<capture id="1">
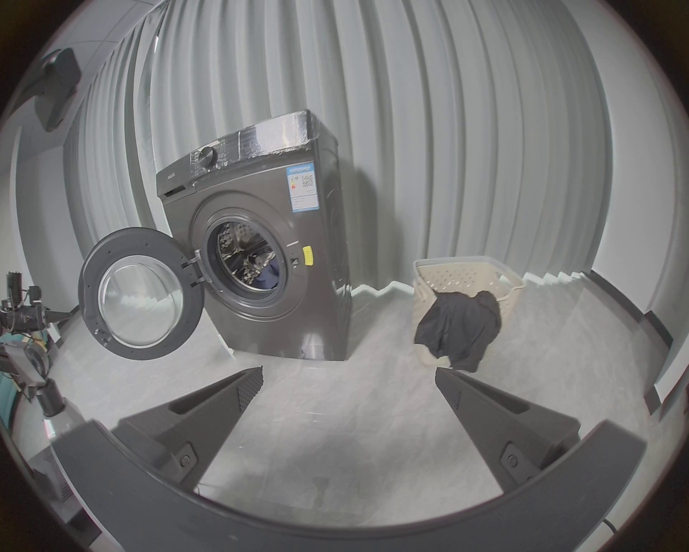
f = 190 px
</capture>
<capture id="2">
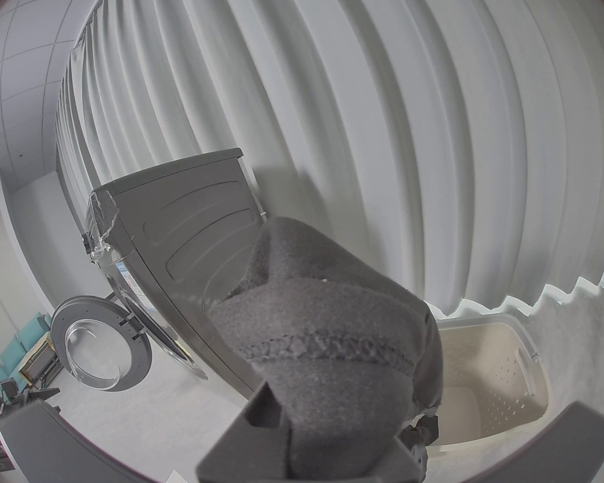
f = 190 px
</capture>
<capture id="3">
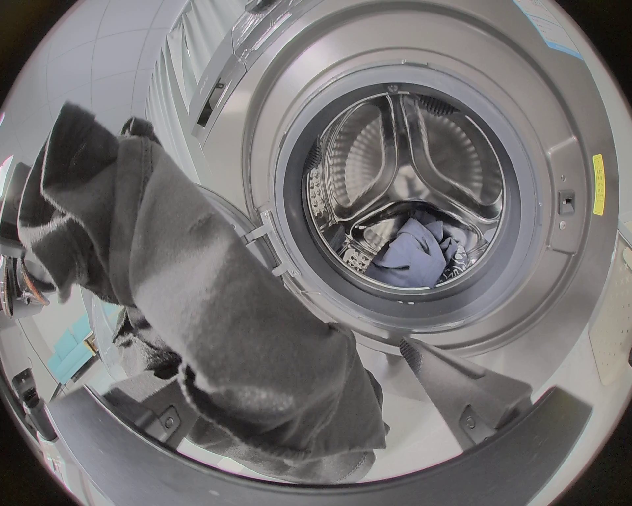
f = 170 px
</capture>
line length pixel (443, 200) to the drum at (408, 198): 0.087 meters.
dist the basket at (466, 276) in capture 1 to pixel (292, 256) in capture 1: 0.718 meters.
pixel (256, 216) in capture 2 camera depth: 0.578 meters.
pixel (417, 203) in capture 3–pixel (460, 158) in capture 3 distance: 0.156 meters.
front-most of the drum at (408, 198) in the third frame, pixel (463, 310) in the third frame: Pixel (463, 310) in the third frame.
